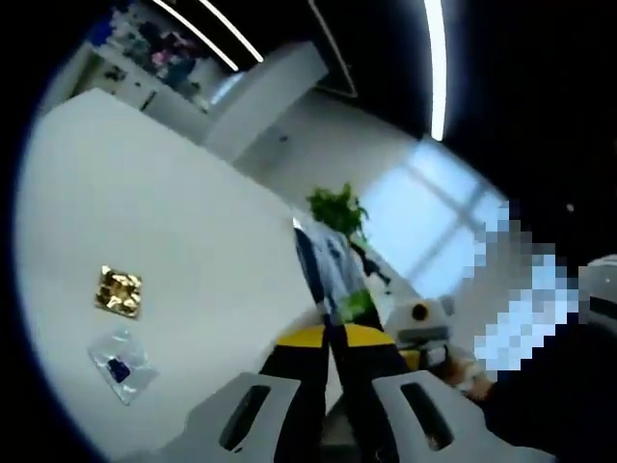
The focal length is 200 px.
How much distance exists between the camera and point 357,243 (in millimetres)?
1322

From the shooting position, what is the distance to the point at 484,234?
2.017 m

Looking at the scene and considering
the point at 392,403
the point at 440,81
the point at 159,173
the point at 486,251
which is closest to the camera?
the point at 392,403

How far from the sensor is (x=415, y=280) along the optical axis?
219.3 cm

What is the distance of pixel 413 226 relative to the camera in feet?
7.522

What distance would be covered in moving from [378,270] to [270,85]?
2.536 meters

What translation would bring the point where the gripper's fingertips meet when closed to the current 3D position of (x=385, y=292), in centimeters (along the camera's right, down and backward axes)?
(36.9, 31.3, -116.3)

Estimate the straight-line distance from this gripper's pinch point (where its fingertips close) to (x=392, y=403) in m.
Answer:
0.085

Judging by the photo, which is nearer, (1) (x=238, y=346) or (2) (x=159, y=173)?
(1) (x=238, y=346)

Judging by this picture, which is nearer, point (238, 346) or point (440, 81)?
point (238, 346)

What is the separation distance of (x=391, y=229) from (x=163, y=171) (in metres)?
2.296

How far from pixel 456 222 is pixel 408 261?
79.2 centimetres

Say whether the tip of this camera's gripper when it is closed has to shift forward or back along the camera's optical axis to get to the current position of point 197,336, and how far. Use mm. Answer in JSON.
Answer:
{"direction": "forward", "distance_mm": 71}

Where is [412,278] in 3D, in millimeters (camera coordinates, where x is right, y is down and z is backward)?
(954, 469, -2207)

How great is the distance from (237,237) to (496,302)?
2726mm

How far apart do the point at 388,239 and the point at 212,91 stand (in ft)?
16.039

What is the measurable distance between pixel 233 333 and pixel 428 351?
256 mm

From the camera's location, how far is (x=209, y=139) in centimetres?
204.1

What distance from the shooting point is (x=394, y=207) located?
2.387 meters

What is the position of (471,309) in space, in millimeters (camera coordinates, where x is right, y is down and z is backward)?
(1672, 839, -1877)

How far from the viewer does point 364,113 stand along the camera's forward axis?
2.703 meters

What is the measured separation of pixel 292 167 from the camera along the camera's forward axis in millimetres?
2835

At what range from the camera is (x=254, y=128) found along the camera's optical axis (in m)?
2.401

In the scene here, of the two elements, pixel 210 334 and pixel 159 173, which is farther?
pixel 159 173

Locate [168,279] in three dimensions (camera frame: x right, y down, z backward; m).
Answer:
(-0.231, 0.059, -0.221)

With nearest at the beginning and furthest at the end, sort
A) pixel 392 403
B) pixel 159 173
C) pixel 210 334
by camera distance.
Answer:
1. pixel 392 403
2. pixel 210 334
3. pixel 159 173

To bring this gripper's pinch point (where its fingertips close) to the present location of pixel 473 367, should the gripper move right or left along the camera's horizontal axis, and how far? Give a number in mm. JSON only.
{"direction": "right", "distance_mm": 231}
